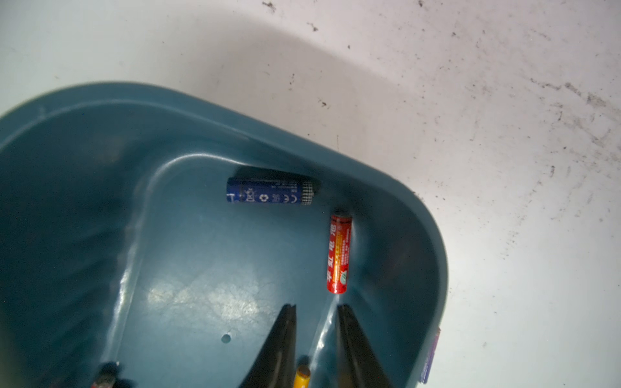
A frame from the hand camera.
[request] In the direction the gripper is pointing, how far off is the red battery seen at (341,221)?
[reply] The red battery seen at (341,221) lies ahead of the gripper tips, along the gripper axis, by 5.3 cm.
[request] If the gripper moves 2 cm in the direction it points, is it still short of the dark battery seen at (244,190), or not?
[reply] Yep
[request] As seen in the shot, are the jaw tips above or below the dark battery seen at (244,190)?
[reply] In the shot, the jaw tips are below the dark battery seen at (244,190).
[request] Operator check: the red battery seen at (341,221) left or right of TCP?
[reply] The red battery seen at (341,221) lies to the gripper's right.
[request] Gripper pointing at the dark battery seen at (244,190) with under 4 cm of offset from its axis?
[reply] Nope
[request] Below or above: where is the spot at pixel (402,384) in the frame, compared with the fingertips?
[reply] The spot at pixel (402,384) appears below the fingertips in the frame.
